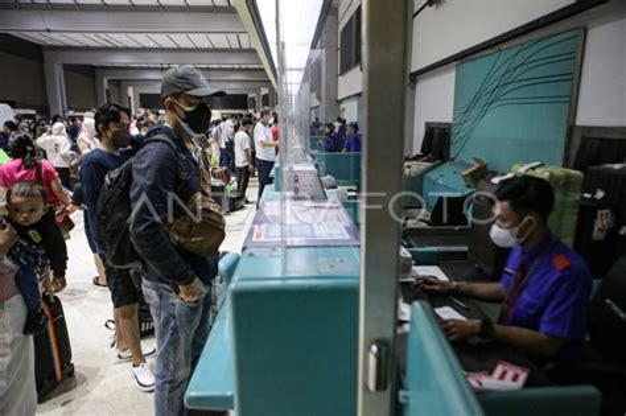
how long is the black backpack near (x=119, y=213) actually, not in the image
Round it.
Roughly 0.5 m at its longest.
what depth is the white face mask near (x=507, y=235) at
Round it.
The camera is 1.4 m from the white face mask near (x=507, y=235).
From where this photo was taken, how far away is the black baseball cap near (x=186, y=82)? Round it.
It's 1.7 m away.
